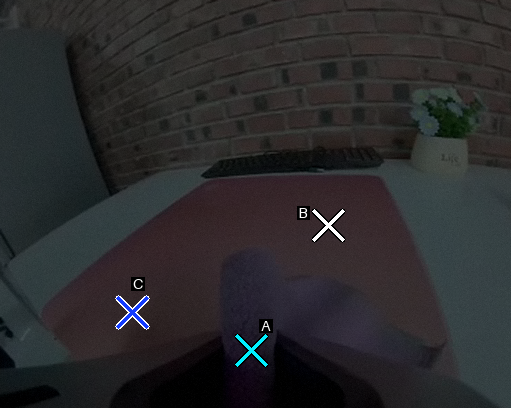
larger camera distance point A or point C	Point C.
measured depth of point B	25.5cm.
